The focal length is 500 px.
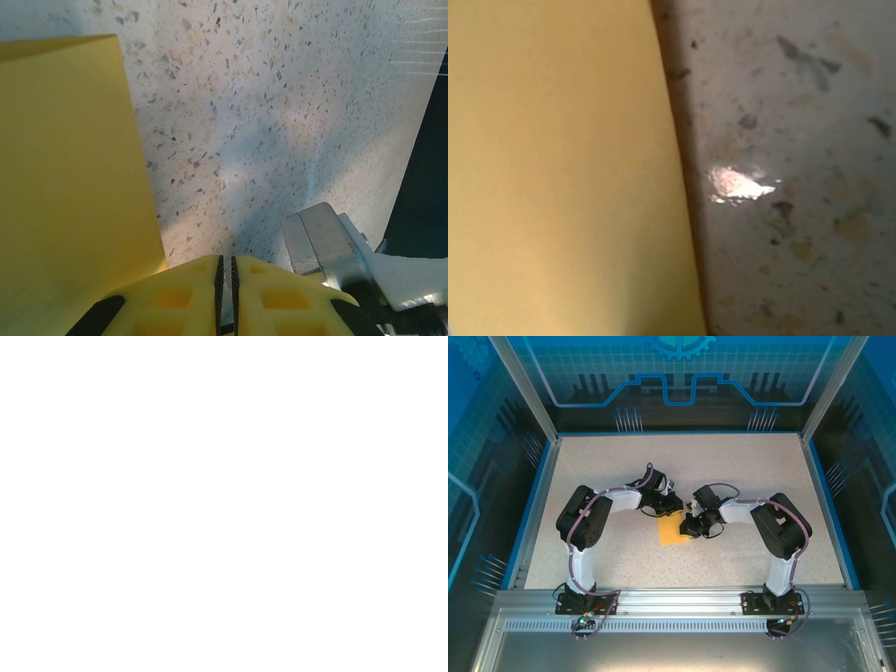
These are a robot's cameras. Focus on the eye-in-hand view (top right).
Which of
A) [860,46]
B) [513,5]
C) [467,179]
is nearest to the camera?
[860,46]

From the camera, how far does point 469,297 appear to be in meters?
0.12

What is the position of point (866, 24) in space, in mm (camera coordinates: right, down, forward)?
(17, -12, 46)

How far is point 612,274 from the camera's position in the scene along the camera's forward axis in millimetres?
82

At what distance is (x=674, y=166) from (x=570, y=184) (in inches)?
0.91

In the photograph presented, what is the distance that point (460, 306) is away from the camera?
130mm

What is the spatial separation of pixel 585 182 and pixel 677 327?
2.7 cm

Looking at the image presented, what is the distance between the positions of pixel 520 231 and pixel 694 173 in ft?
0.16

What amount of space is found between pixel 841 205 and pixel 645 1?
0.03 m

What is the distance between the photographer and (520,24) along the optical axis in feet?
0.25

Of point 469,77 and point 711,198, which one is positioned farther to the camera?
point 469,77

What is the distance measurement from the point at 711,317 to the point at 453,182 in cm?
6.7

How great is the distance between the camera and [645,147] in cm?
6.8

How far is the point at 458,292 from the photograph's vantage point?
127mm

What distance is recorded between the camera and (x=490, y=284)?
4.45 inches

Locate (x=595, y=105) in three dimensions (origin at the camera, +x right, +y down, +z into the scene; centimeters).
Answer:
(-1.1, -0.9, 7.1)

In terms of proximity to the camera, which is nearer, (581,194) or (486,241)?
(581,194)

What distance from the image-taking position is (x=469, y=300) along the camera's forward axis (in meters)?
0.12

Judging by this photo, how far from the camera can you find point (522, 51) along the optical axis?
0.253 feet

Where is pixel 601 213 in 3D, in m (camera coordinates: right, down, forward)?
(-0.011, 0.007, 0.079)

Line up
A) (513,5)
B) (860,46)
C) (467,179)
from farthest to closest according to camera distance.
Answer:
(467,179), (513,5), (860,46)

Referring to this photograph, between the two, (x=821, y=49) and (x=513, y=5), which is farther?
(x=513, y=5)

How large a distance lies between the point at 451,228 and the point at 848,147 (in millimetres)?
98
